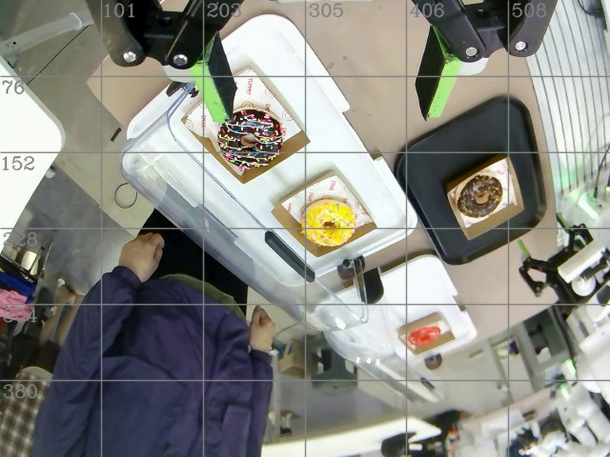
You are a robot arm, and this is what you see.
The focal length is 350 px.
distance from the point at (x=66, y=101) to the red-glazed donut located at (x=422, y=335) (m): 1.657
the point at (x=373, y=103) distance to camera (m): 0.476
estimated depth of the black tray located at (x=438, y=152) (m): 0.534
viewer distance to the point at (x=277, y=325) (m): 2.442
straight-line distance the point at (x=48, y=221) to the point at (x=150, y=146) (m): 1.910
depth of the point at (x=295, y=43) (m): 0.397
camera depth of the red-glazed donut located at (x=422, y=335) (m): 0.858
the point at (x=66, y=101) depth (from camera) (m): 1.220
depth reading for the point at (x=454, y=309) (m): 0.828
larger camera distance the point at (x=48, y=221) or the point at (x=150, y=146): point at (x=48, y=221)
